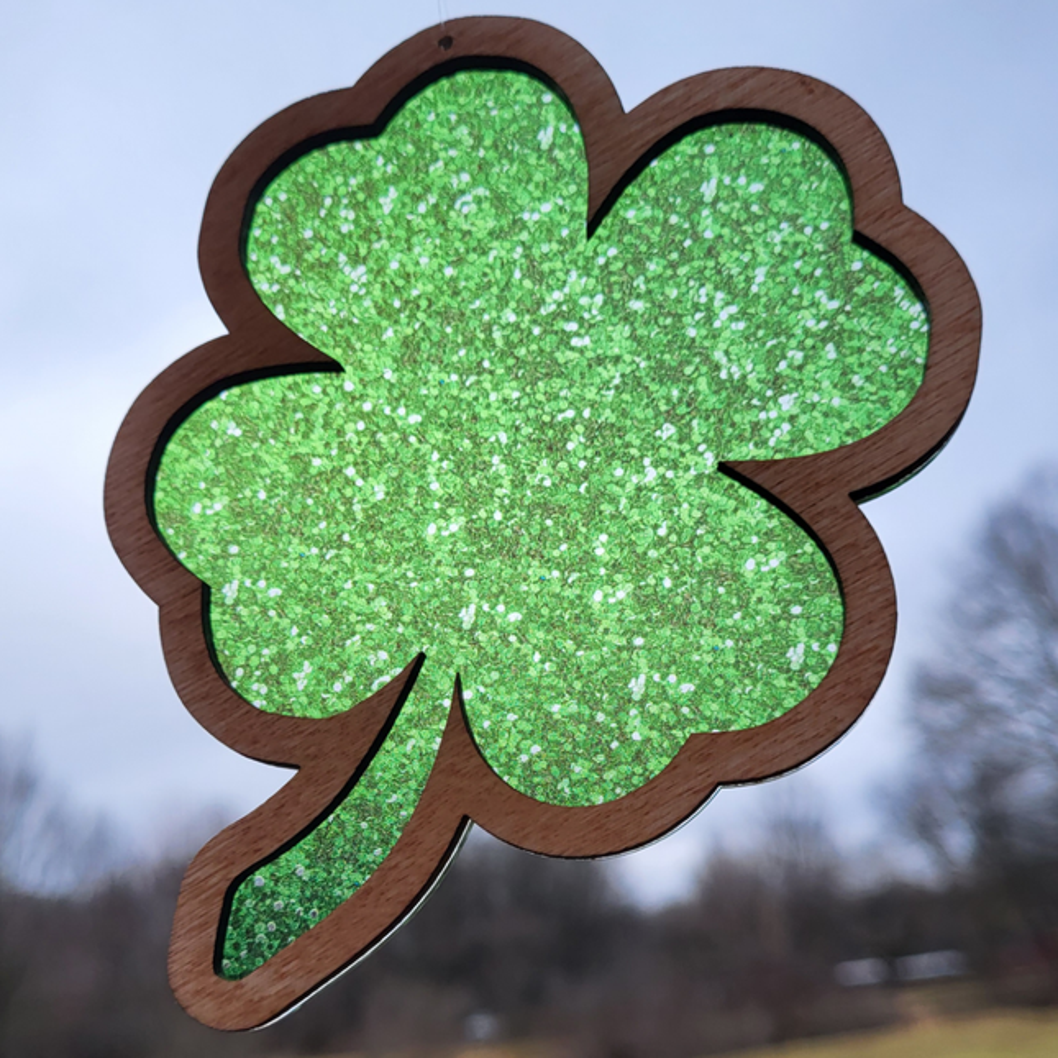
Looking at the four leaf clover shape near (524, 460), how wide is it? Tell me briefly.
The true width of the four leaf clover shape near (524, 460) is 8.5 centimetres.
